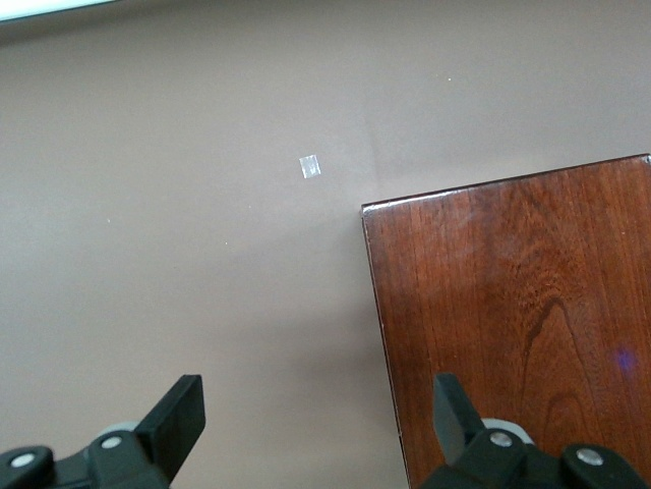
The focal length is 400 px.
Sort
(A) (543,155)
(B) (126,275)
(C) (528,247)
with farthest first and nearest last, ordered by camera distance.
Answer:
(B) (126,275) → (A) (543,155) → (C) (528,247)

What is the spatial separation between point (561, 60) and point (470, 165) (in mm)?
187

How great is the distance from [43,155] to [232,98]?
11.84 inches

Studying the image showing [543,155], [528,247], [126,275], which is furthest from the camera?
[126,275]

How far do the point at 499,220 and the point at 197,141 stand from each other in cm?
42.9

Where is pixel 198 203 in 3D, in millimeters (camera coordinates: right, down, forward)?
(-190, -67, 578)

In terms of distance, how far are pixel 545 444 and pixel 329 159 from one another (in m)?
0.420

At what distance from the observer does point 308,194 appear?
0.568m

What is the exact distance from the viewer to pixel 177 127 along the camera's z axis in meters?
0.572

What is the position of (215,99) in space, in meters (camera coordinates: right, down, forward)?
(-0.164, -0.216, 0.567)

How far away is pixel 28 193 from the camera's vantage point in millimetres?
591

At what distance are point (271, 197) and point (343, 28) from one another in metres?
0.258

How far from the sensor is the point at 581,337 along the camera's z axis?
35.4 centimetres

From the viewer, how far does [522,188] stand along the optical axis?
0.349 metres

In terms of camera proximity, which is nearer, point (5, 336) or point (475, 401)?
point (475, 401)

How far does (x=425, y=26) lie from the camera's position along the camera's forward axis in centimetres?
54.5

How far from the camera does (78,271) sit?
1.952ft

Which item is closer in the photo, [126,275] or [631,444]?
[631,444]

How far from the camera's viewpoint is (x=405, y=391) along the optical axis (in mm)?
366

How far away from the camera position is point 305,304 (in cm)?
57.9

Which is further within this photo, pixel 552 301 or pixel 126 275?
pixel 126 275

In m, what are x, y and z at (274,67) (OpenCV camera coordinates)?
(-0.078, -0.258, 0.559)

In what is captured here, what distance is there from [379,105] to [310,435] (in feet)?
1.619
